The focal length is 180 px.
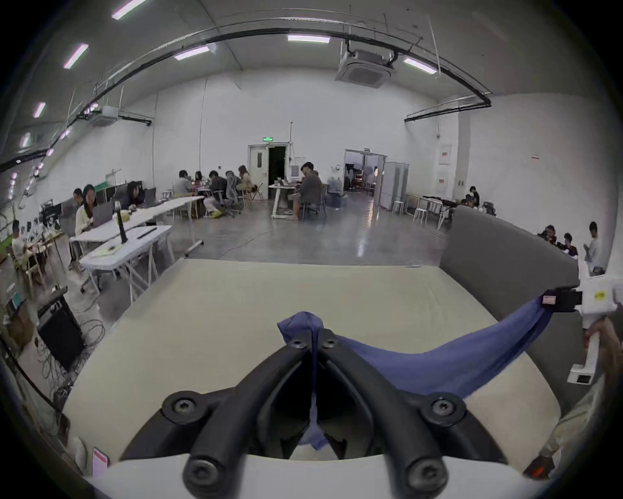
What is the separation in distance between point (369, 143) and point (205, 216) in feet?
20.085

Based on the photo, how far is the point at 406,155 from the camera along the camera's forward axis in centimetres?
628.0

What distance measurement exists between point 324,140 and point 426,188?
16.025ft

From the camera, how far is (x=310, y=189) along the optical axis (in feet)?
12.183

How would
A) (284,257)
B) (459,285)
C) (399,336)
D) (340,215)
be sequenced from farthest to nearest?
(340,215)
(284,257)
(459,285)
(399,336)

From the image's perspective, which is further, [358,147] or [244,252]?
[358,147]

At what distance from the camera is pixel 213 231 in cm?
325.5

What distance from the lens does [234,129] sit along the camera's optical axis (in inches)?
211.56

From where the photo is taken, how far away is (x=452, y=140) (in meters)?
5.065

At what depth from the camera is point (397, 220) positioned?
5.179 metres

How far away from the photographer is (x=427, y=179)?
22.084 feet

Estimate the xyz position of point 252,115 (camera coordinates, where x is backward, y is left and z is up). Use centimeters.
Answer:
(-524.7, 211.4, 480.2)

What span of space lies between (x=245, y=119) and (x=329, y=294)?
22.999 feet

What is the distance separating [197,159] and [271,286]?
7209mm

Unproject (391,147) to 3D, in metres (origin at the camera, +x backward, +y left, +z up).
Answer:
(-6.157, -3.129, 4.030)

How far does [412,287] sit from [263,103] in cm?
720.7

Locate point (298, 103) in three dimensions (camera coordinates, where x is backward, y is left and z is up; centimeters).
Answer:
(-523.1, 49.3, 523.6)

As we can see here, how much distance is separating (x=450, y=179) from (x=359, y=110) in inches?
174.58

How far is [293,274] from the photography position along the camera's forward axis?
106.7 centimetres

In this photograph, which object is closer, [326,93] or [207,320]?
[207,320]

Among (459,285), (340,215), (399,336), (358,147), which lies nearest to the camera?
(399,336)

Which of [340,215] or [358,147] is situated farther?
[358,147]

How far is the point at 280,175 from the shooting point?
633.6cm
